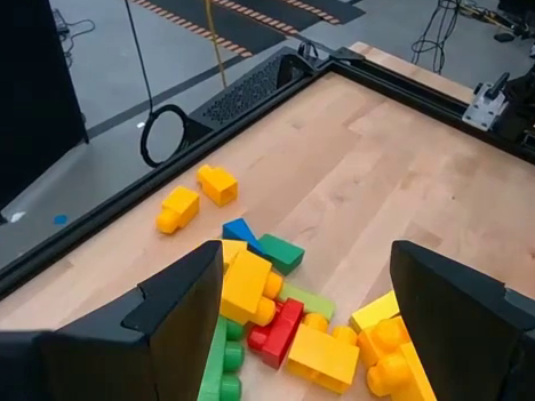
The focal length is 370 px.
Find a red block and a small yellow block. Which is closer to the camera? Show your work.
Red block: pixel (271, 337), depth ~ 36.1 cm
Small yellow block: pixel (220, 185), depth ~ 48.9 cm
Compare the depths: 36.1 < 48.9
Closer to the camera: red block
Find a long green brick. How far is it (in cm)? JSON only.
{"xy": [317, 304], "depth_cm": 40.8}
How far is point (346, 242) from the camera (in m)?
0.487
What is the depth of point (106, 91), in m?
2.005
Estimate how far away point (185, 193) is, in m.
0.467
